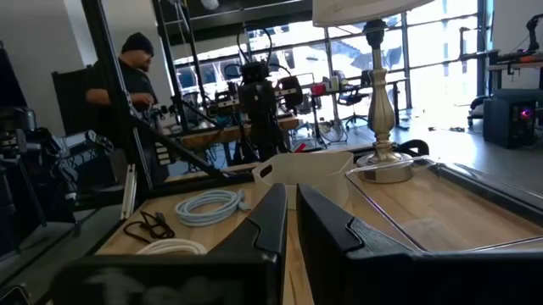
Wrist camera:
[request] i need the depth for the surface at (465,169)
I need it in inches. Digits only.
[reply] 22.6
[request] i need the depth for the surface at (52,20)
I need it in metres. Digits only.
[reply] 3.399
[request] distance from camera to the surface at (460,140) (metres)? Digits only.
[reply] 3.513
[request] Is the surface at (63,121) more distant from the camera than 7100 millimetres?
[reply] no
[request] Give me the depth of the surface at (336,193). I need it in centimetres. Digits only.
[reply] 52.3
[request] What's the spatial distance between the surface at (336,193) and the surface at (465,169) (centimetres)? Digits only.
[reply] 28.9
